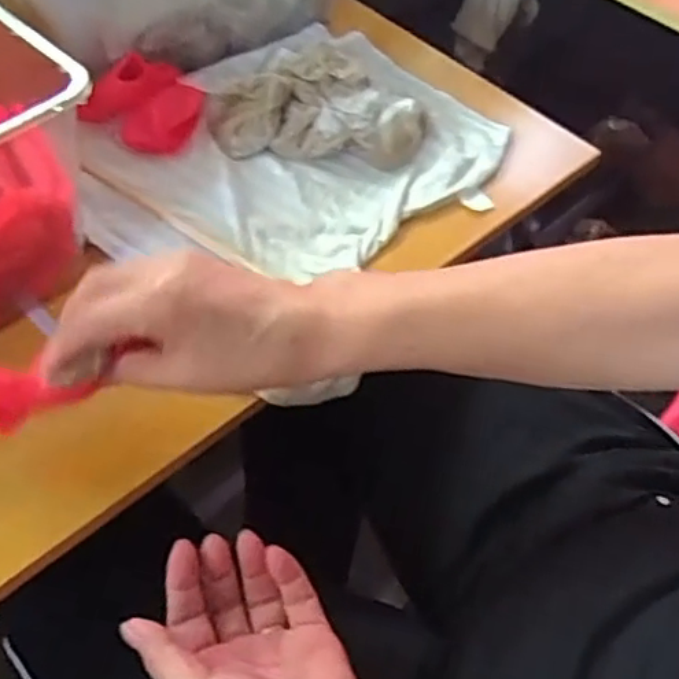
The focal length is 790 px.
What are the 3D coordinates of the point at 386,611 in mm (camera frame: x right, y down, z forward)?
(29, 167, 495)

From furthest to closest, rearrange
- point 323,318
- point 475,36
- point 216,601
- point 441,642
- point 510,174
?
point 475,36, point 510,174, point 441,642, point 216,601, point 323,318

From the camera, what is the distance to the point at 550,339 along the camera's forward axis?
38.5 cm

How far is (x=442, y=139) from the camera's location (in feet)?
2.00

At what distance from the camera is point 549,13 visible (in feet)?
3.25

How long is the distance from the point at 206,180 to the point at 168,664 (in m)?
0.33

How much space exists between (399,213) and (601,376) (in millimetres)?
209

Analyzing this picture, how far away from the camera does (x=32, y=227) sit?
17.25 inches

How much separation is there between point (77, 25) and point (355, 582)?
0.45 metres

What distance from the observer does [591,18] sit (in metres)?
0.98

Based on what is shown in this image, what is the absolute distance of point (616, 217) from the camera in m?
1.23

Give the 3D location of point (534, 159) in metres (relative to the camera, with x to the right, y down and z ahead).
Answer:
(0.152, -0.141, 0.609)

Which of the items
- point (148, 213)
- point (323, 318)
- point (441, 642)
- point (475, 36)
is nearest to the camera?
point (323, 318)

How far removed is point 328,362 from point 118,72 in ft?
1.04

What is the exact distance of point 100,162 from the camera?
568mm

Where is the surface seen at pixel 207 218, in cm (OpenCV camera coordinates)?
(-9.2, -8.5, 54.4)

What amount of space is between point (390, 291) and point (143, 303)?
0.383ft

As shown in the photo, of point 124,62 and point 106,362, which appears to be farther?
point 124,62

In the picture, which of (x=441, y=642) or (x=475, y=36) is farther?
(x=475, y=36)

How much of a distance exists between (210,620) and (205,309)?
0.17m

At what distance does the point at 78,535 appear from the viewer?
417mm

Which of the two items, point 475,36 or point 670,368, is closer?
point 670,368

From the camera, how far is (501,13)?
1001 mm
